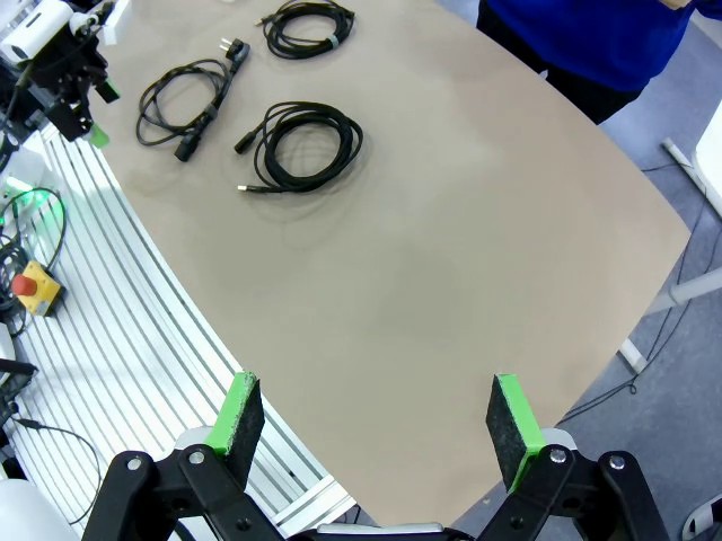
Report the depth value at point (x=551, y=303). (in m) Reply in plain English.
Close to 0.459 metres.

Measured from the camera, is point (x=323, y=338) farther than point (x=411, y=74)?
No.

Order point (x=534, y=130) and point (x=12, y=201) by distance to the camera: which is closest? Reply in plain English.
I'd say point (x=534, y=130).

Find the distance between point (x=380, y=265) and the camera. (in m) Reply in plain English.
Around 0.477 metres.

Estimate how far from the lens point (x=461, y=357) is. (in m) Reply in plain English.
It's 0.447 metres away.

Estimate the real-world distance between point (x=411, y=74) and point (x=461, y=357). (in m) Reply in plain English.
0.403 metres or so.

What is the Euclidean distance between point (x=12, y=201) and point (x=323, y=338)? (in m) Reply in plain English.
~0.763 metres

